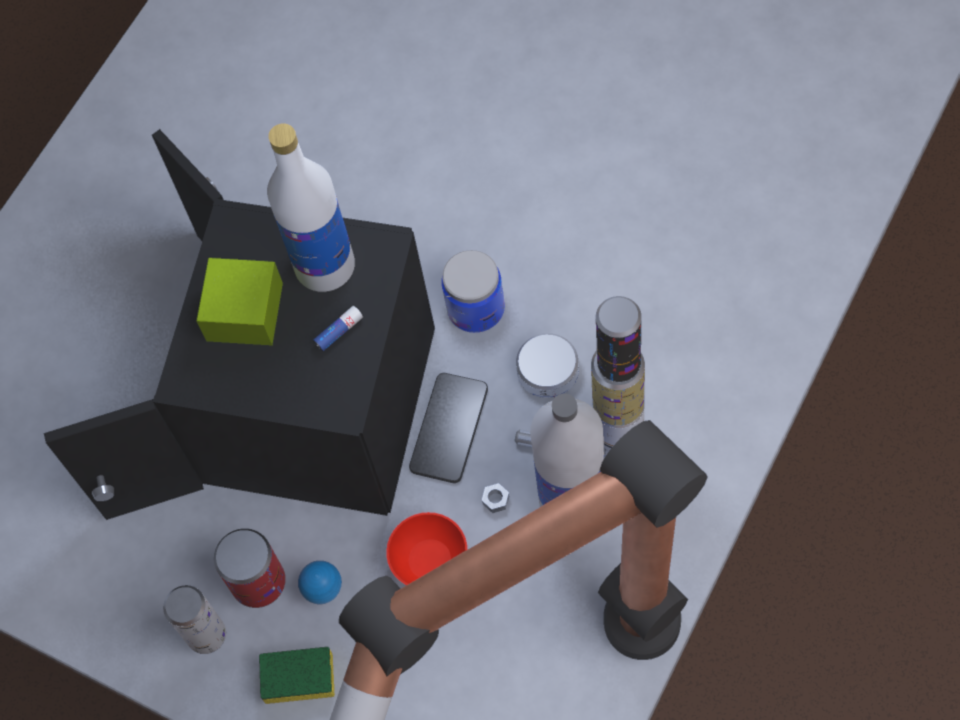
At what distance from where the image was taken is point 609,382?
7.044 ft

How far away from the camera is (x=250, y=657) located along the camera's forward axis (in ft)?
7.508

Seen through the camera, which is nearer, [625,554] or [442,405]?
[625,554]

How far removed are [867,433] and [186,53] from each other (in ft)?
4.467

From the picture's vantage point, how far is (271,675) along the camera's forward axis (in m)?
2.245

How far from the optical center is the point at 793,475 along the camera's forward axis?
10.259 ft

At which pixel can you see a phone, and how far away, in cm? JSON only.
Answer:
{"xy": [448, 428], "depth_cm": 239.4}

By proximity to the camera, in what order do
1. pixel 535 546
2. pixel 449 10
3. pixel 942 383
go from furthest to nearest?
pixel 942 383, pixel 449 10, pixel 535 546

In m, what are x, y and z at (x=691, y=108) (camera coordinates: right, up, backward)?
(0.309, 0.368, -2.588)

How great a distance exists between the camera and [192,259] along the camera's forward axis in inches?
100.18

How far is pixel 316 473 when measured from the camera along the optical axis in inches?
88.94

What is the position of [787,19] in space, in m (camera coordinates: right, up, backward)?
(0.459, 0.508, -2.641)

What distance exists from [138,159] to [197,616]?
774mm

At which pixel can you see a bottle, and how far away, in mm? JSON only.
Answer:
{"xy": [308, 215], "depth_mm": 2023}

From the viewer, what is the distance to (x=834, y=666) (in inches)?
117.25

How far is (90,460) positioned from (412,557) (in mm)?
435

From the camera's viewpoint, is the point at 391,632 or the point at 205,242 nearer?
the point at 391,632

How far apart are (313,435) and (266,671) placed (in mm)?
332

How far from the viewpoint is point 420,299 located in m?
2.331
